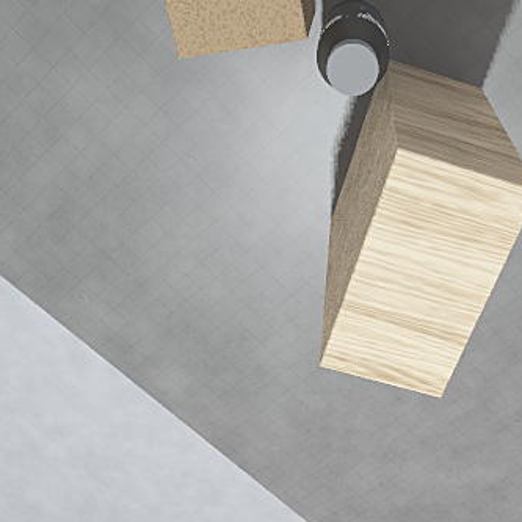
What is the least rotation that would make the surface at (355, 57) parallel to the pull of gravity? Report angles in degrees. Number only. 90
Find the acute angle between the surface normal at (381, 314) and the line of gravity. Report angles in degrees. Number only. 0
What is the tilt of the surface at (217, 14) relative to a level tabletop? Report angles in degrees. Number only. 0
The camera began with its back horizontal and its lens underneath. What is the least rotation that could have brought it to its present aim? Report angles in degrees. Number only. 29
